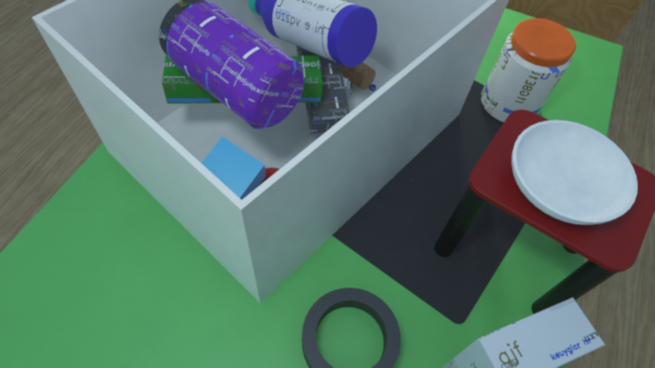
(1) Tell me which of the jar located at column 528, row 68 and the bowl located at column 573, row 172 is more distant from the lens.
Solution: Given the jar located at column 528, row 68 and the bowl located at column 573, row 172, the farther one from the lens is the jar.
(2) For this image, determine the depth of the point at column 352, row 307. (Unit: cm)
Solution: From where the picture was taken, the point at column 352, row 307 is about 54.7 cm away.
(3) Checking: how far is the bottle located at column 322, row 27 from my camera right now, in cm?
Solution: The distance between the lens and the bottle located at column 322, row 27 is 53.0 cm.
